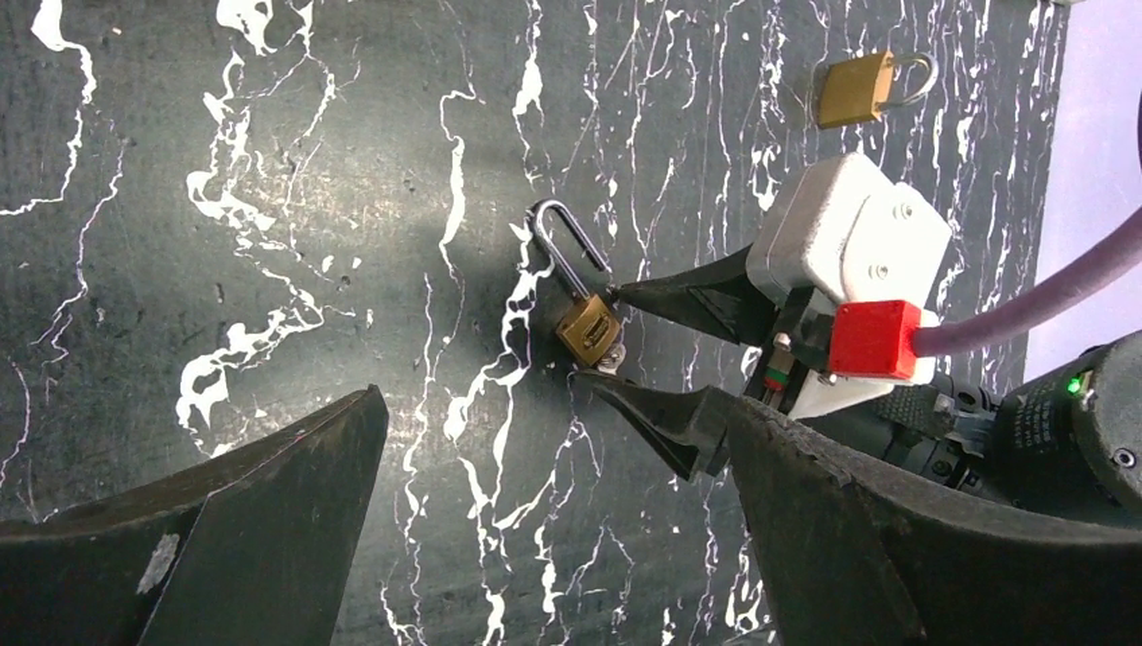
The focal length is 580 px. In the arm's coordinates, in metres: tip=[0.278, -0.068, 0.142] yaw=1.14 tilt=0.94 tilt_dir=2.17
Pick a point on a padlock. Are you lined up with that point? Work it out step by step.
Padlock: pixel (858, 81)
Spot straight below the gripper: (383, 341)
Error right in the image ≈ 0.321 m
Error up in the image ≈ 0.159 m
Image right, in the arm's axes = (cos(yaw), sin(yaw)) = (cos(1.14), sin(1.14)) = (0.418, 0.909)
Image up, in the arm's axes = (-sin(yaw), cos(yaw)) = (-0.909, 0.418)
Move = error right × image right + error up × image up = 0.321 × (0.418, 0.909) + 0.159 × (-0.909, 0.418) = (-0.010, 0.358) m
Goal = tip + move = (0.278, -0.068) + (-0.010, 0.358) = (0.268, 0.290) m
Distance to move = √((-0.010)² + 0.358²) = 0.358 m
Lined up (within 0.02 m)? 0.358 ≥ 0.02, so no
